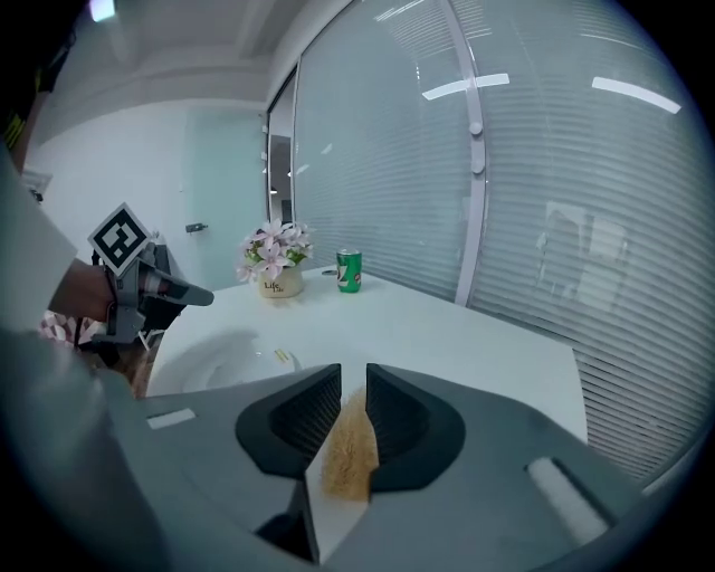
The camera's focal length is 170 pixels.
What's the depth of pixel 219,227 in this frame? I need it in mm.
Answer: 1454 millimeters.
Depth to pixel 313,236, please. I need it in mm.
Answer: 973 millimeters.
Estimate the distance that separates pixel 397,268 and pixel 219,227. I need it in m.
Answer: 1.883 meters.
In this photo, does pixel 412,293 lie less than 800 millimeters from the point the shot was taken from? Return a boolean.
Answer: True
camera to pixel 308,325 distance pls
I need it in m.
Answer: 0.309 meters.
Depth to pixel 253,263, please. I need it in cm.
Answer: 32.9 centimeters.
